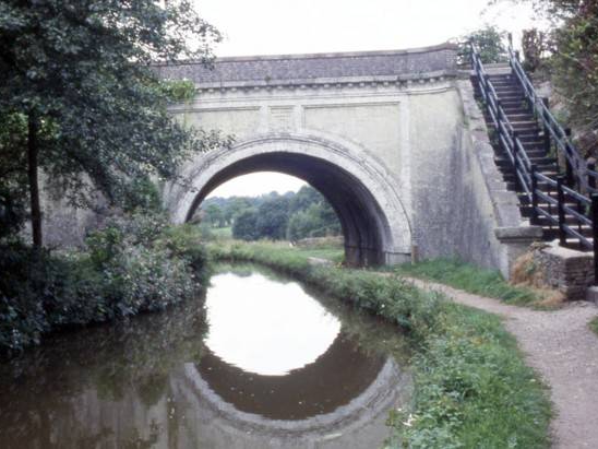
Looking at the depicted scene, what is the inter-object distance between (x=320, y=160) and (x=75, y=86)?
29.5 ft

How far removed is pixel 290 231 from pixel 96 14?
46.0 m

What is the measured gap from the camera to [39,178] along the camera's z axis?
13.2 m

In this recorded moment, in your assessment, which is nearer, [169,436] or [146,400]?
[169,436]

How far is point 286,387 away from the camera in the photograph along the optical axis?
7071 millimetres

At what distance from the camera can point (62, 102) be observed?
23.6 feet

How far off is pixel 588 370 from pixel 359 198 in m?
12.6

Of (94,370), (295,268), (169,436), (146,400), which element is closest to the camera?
(169,436)

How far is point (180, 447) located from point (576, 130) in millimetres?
9826

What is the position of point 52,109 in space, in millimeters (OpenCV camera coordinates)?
(-2619, -1220, 7247)

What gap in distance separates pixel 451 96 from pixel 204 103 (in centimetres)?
566

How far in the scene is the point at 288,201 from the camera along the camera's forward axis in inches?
2574

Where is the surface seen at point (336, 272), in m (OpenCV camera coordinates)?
(0.81, 1.03, 14.64)

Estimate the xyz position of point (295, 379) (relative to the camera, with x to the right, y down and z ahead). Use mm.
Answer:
(-41, 1683, 7383)

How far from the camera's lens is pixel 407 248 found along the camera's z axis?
614 inches

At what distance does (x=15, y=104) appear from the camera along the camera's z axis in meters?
7.03

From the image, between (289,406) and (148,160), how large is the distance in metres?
3.92

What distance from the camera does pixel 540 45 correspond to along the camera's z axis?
12775 mm

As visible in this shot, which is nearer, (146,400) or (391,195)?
(146,400)

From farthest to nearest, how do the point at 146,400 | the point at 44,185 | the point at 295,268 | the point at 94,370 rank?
the point at 295,268 > the point at 44,185 > the point at 94,370 > the point at 146,400

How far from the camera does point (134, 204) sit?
10.3 m

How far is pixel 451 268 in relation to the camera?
44.8 ft

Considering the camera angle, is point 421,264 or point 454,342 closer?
point 454,342
